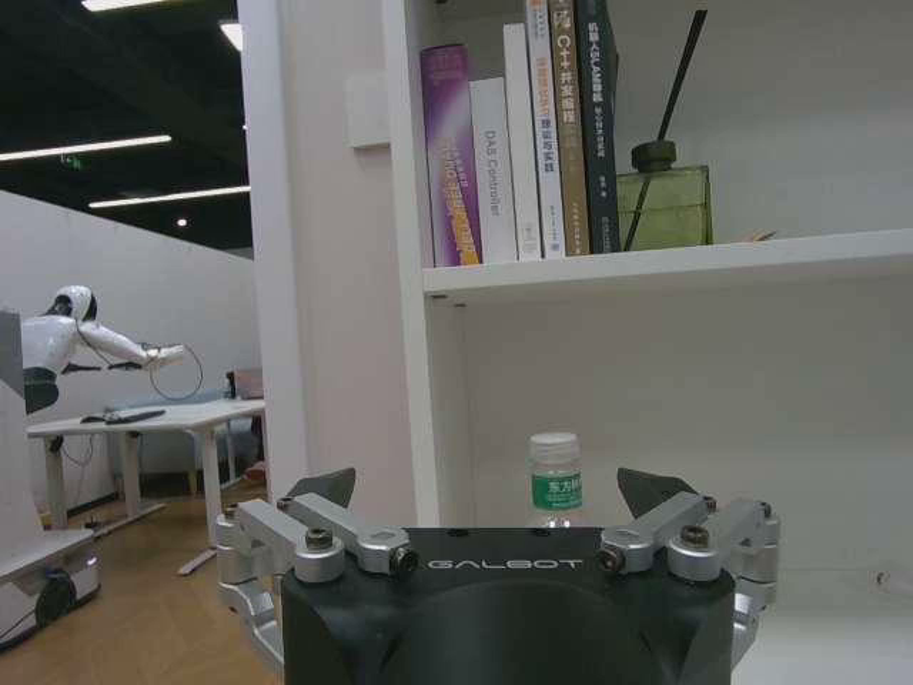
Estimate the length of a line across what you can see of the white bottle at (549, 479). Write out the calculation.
True size: about 4.0 cm
Edge pixels: (531, 480), (581, 479)
Size in pixels = sqrt((581 - 531)^2 + (480 - 479)^2) = 50 px
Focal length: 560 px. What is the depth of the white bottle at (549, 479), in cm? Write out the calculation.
Depth = focal length * true size / size in pixels = 560 * 4.0 / 50 = 44.8 cm
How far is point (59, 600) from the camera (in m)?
2.21
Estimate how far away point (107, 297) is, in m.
3.95
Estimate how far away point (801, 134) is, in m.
0.62
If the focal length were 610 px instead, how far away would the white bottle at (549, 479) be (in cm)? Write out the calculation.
Depth = focal length * true size / size in pixels = 610 * 4.0 / 50 = 48.8 cm
